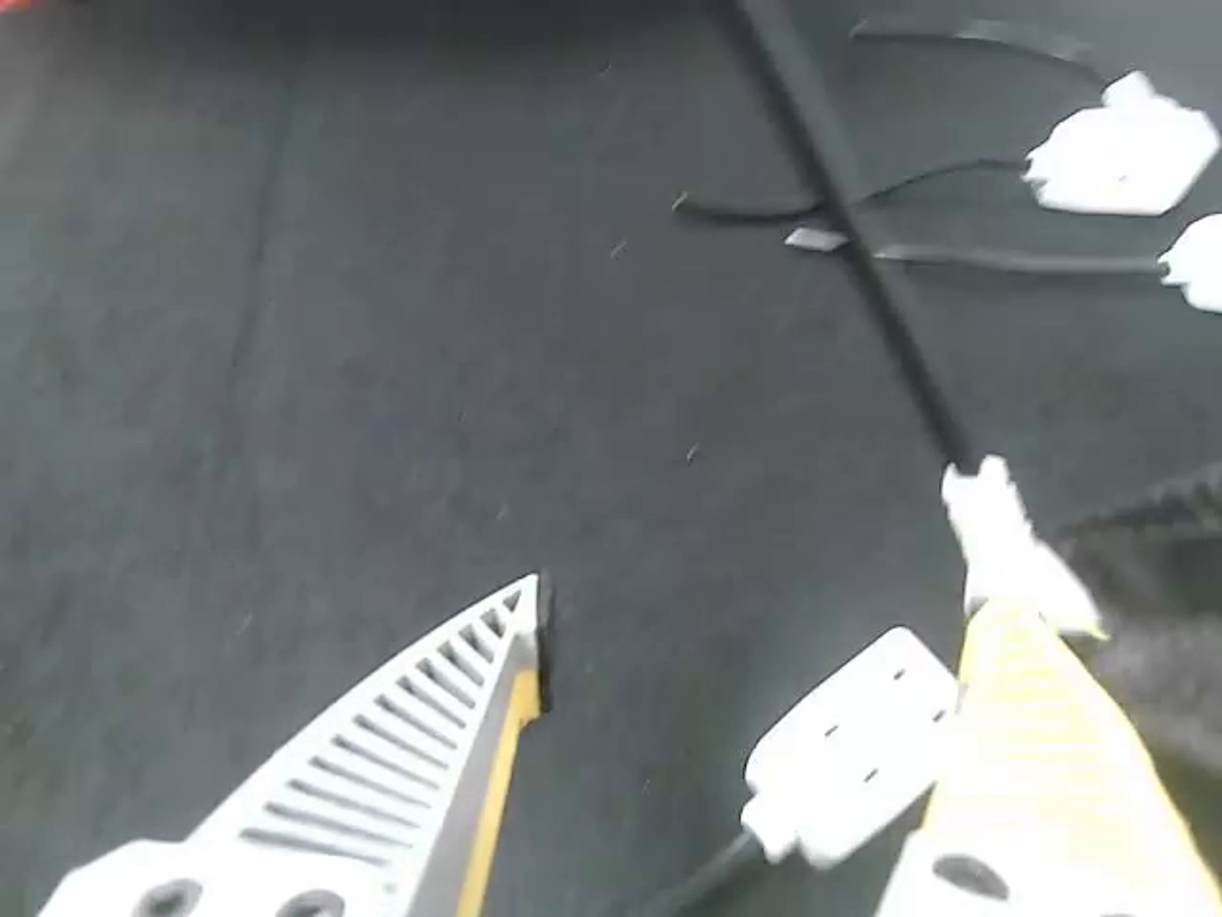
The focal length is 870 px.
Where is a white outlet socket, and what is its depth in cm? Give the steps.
Location: (844, 742)
Opposite edges: (756, 835), (950, 674)
Span in the image = √((950 − 756)² + (835 − 674)²) = 252 px
Actual span ≈ 6.3 cm
Distance = focal length × actual span / span in the image = 870 × 6.3 / 252 = 21.8 cm
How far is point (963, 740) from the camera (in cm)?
9.1
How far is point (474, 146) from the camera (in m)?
0.313
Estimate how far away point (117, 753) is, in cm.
20.4
